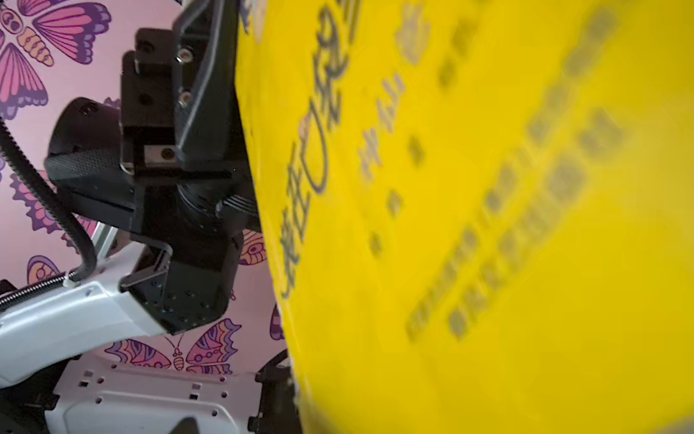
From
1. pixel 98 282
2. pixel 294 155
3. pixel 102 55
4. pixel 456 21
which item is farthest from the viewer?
pixel 102 55

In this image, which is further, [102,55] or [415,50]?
[102,55]

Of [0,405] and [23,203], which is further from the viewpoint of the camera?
[23,203]

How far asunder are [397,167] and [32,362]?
0.423 meters

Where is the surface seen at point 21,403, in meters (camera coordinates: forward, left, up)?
(0.391, 0.289, -0.154)

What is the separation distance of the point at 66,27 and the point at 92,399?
47.8 centimetres

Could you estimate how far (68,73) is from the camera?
61.5 centimetres

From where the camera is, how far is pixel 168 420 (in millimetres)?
428

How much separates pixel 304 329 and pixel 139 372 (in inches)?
16.49

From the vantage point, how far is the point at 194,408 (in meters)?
0.434

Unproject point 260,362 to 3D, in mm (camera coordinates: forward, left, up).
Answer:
(817, 161, -251)

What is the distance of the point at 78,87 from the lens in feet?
2.043

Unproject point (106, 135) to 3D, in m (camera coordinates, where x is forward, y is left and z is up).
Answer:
(0.258, 0.145, 0.046)

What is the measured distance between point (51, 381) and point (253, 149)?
40.8 cm

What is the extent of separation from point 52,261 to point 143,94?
617 mm

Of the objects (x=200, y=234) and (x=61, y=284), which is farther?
(x=61, y=284)

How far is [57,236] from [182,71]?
0.625 m

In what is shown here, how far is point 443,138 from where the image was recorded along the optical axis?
0.162 feet

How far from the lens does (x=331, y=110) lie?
2.96 inches

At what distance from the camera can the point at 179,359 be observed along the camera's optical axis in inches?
30.71

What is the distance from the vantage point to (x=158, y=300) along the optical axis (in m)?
0.310

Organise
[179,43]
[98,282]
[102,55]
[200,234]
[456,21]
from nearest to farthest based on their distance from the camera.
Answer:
[456,21] < [179,43] < [200,234] < [98,282] < [102,55]

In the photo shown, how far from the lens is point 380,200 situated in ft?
0.209
